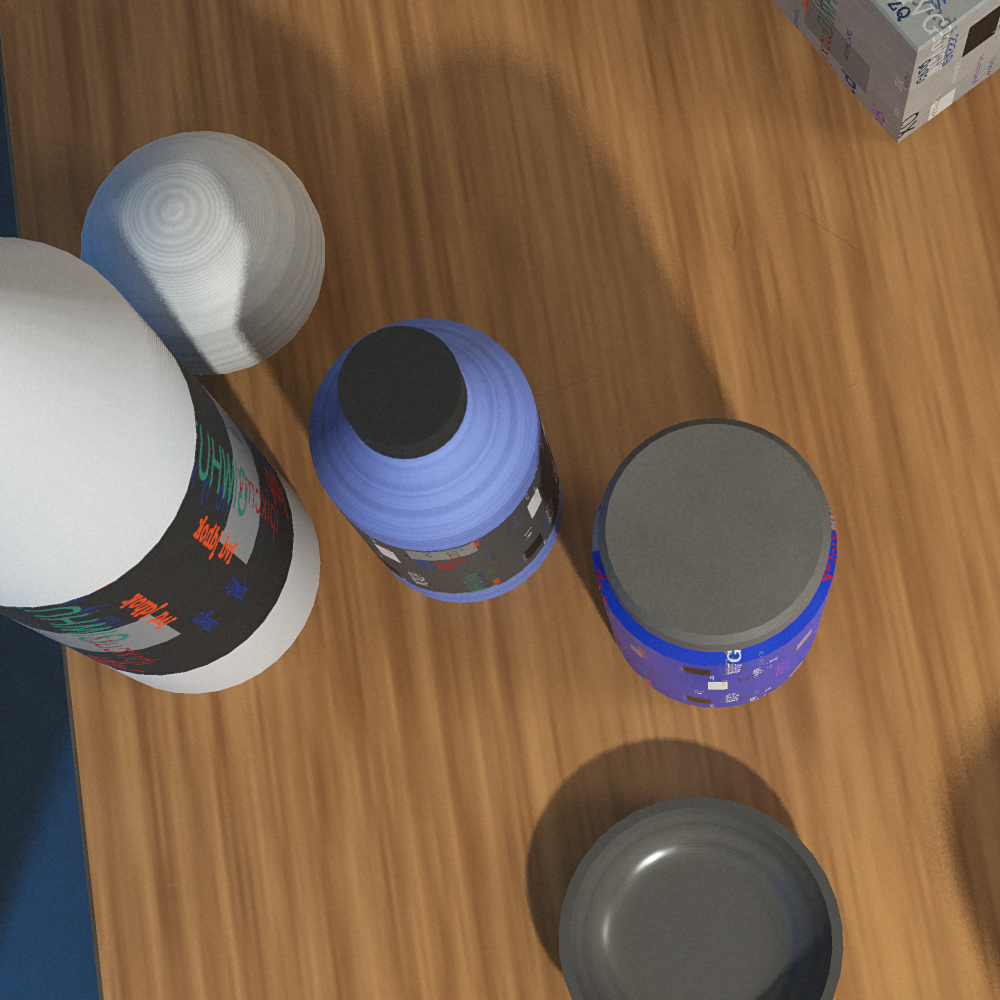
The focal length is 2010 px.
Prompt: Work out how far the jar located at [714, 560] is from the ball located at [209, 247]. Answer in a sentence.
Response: As the crow flies, the jar located at [714, 560] to the ball located at [209, 247] is 17.5 cm.

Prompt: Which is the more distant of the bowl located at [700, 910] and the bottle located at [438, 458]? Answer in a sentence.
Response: Comparing how far the bowl located at [700, 910] and the bottle located at [438, 458] are from the camera, the farther is the bowl.

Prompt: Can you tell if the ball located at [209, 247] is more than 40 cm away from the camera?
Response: yes

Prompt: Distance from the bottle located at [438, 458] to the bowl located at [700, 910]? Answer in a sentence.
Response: The distance from the bowl located at [700, 910] to the bottle located at [438, 458] is 16.3 cm.

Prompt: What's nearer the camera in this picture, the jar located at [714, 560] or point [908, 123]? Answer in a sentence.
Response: Comparing how far the jar located at [714, 560] and point [908, 123] are from the camera, the nearer is the jar located at [714, 560].

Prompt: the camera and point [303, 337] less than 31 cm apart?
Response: no

